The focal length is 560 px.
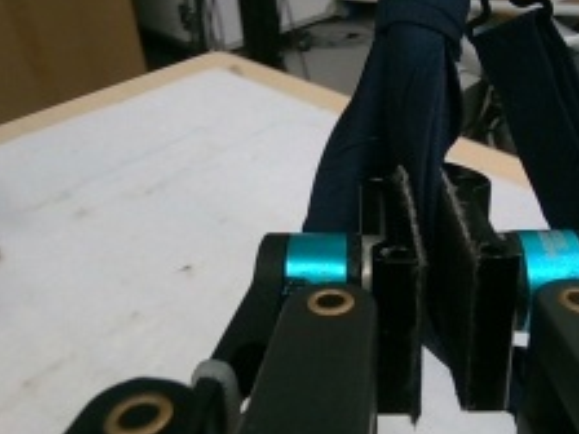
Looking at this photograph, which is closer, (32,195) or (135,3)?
(32,195)

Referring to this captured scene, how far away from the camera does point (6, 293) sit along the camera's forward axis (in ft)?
1.378

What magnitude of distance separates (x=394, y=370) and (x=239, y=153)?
47.5cm

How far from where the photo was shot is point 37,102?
195.8cm

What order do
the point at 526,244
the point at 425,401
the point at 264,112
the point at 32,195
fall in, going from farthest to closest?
the point at 264,112, the point at 32,195, the point at 425,401, the point at 526,244

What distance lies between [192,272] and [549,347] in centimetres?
36.6

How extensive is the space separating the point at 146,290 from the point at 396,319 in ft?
1.127

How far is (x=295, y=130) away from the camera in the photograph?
0.577m

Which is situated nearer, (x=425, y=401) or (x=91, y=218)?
(x=425, y=401)

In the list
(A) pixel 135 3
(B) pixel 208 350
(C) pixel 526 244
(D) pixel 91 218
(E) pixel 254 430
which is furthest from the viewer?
(A) pixel 135 3

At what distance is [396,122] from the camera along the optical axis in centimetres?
10.4

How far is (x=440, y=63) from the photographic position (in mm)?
98

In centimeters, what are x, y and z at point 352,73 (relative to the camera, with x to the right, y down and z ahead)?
(27.6, -61.8, 237.9)

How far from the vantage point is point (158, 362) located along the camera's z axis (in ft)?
1.157

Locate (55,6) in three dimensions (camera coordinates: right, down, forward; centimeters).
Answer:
(-74.2, -67.9, 187.3)

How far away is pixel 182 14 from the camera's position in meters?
2.268

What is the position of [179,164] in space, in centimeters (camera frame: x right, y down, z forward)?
(-10.1, -5.0, 54.3)

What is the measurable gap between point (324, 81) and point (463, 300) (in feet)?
7.623

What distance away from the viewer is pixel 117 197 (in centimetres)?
50.6

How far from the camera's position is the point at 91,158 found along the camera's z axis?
56.7cm

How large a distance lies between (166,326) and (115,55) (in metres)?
1.897

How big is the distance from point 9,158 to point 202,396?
58.9cm

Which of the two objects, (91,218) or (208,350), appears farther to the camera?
(91,218)
